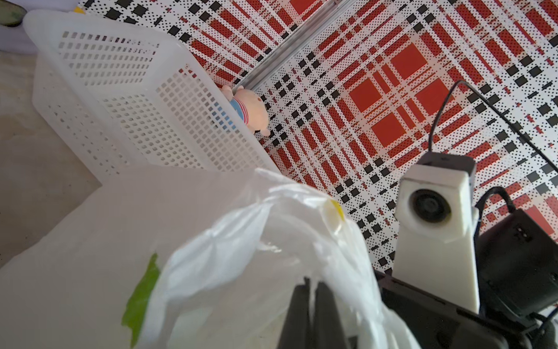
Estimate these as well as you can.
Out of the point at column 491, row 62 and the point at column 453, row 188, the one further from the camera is the point at column 491, row 62.
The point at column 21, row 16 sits 325 mm from the camera.
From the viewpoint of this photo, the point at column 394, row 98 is 669 mm away.
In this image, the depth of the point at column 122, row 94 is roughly 465 mm.
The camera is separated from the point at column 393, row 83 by 667 mm.
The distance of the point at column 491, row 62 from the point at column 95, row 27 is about 788 mm.
